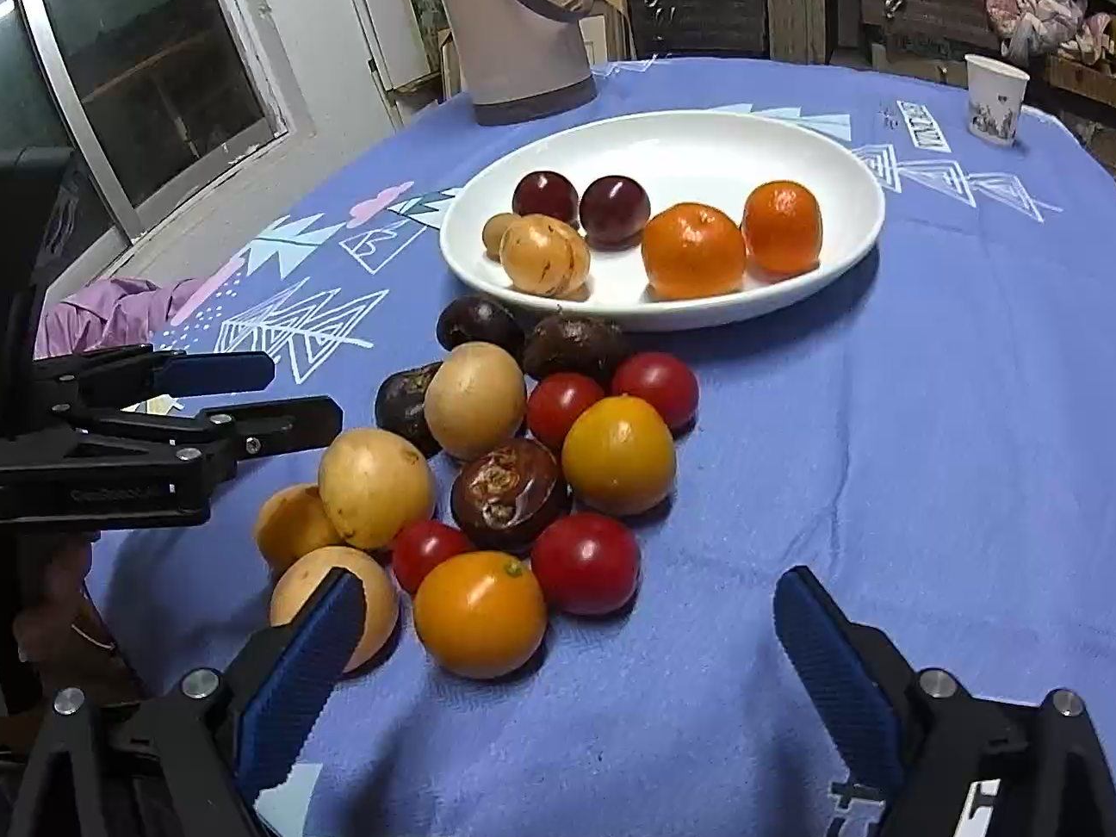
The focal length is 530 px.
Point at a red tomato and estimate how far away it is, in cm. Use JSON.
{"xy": [583, 560], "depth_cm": 14.6}
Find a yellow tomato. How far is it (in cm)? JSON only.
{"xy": [616, 450], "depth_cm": 16.0}
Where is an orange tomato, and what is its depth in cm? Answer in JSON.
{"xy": [693, 244], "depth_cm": 20.9}
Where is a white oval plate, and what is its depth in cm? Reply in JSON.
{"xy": [684, 155], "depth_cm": 34.7}
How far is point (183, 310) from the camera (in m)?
0.40
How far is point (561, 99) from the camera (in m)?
0.53
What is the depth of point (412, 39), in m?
1.35
